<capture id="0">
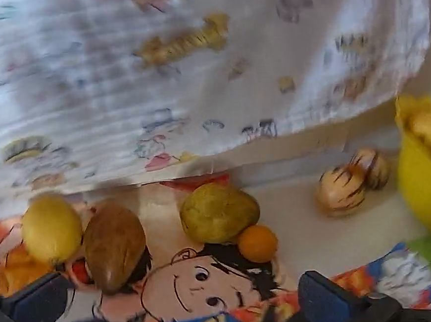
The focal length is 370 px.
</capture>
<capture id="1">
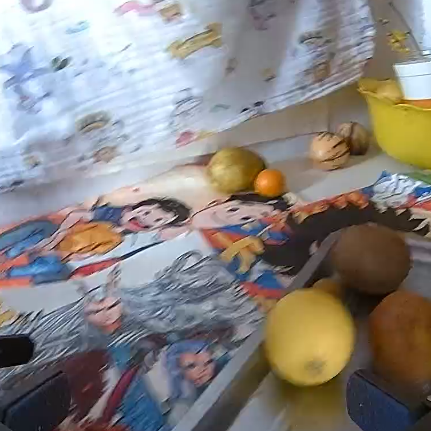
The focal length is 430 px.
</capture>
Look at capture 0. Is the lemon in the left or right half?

left

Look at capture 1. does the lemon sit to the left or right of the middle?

right

